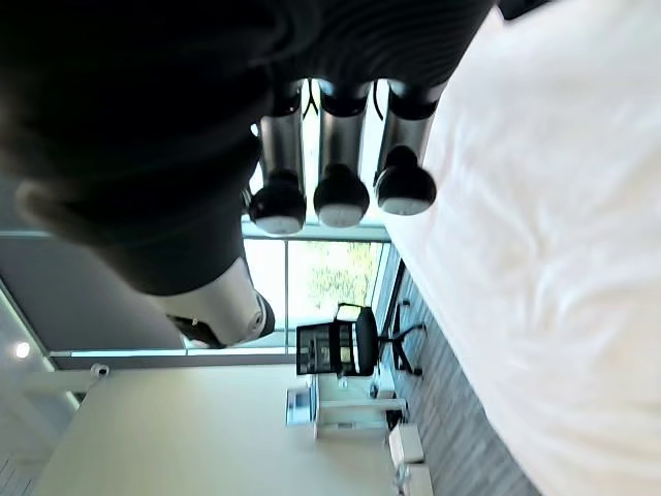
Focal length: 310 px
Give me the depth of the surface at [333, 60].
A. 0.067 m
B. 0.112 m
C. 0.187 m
A.

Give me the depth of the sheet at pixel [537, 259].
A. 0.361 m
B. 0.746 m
A.

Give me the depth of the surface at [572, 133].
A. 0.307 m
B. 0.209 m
A.

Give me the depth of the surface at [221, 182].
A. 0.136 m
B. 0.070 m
B.

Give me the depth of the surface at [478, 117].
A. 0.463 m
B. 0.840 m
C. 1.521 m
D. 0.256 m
A.

